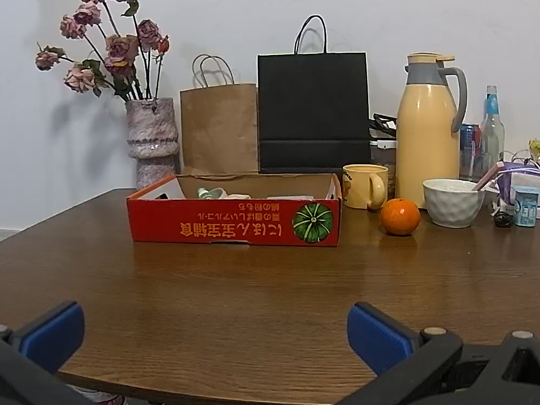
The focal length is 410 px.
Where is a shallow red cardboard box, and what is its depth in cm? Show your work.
Pixel: (280, 213)
Edge pixels: (128, 210), (340, 210)
Size in the image = 340 − 128 = 212 px
Physical size ≈ 32.5 cm
Depth = focal length × physical size ÷ size in the image = 410 × 32.5 ÷ 212 = 62.9 cm
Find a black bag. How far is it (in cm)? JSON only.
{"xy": [314, 107], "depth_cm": 87.6}
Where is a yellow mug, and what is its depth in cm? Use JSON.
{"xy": [365, 183], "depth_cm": 75.6}
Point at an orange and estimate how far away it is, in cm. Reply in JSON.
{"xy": [398, 215], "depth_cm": 58.5}
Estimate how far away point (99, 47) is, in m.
1.08
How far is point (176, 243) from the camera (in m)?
0.63
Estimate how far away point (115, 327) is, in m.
0.39
